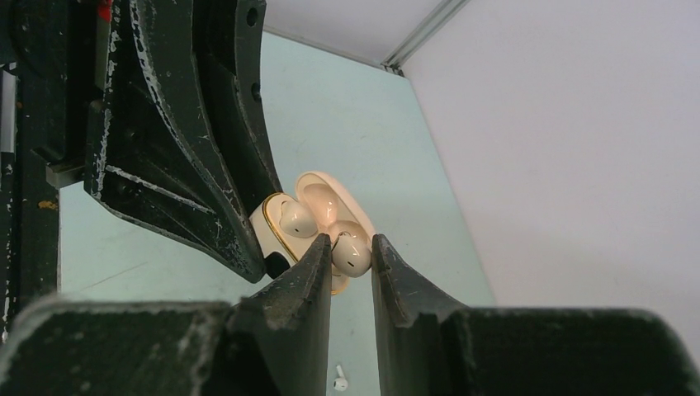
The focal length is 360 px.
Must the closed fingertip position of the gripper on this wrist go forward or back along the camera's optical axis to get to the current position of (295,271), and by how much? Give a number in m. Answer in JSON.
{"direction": "back", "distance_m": 0.048}

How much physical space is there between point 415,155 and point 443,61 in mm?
251

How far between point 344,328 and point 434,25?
2.383ft

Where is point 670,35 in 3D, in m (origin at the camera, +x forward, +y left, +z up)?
(0.540, -0.486, 0.250)

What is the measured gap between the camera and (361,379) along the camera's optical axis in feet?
1.575

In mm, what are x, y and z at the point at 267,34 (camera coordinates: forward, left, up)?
(659, 159, 306)

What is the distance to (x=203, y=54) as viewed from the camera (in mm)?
155

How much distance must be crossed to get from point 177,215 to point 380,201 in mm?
509

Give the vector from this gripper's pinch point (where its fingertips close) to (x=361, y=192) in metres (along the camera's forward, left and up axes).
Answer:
(0.486, -0.017, 0.028)

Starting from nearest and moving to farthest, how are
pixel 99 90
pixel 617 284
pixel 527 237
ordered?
pixel 99 90, pixel 617 284, pixel 527 237

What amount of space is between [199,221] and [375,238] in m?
0.080

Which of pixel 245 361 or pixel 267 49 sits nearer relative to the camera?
pixel 245 361

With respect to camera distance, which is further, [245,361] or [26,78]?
[26,78]

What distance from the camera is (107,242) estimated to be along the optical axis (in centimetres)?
36.7

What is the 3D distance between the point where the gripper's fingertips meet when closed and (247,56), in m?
0.094

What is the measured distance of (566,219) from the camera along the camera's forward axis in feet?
2.122

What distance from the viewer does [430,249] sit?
0.684 metres

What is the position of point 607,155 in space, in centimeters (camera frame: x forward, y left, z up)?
(59.9, -43.4, 7.3)

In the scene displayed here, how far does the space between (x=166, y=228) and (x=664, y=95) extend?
706mm

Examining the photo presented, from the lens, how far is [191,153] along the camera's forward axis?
0.441 feet

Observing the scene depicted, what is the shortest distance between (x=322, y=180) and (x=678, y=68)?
65.9 cm

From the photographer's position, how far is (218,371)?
0.104 feet

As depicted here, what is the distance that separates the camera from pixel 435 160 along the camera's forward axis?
832 mm

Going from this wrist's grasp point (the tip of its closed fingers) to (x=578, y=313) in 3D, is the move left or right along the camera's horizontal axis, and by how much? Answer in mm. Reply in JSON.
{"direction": "right", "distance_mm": 22}

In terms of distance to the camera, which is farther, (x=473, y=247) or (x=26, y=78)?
(x=473, y=247)

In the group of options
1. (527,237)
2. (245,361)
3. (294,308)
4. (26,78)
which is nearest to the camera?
(245,361)

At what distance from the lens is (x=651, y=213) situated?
0.556 meters
